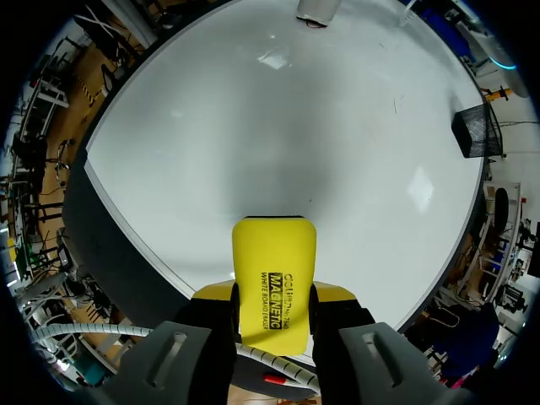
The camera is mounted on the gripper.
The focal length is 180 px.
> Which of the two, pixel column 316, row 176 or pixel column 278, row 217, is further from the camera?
pixel column 316, row 176
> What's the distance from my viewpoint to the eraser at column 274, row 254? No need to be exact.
10 cm
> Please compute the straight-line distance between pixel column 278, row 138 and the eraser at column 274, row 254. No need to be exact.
11 cm
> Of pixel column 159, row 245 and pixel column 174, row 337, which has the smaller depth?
pixel column 174, row 337
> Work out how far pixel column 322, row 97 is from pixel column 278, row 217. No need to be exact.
14 cm
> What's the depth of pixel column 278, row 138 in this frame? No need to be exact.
16 cm
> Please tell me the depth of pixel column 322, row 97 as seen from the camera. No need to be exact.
16 cm
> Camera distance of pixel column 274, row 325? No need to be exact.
10 cm
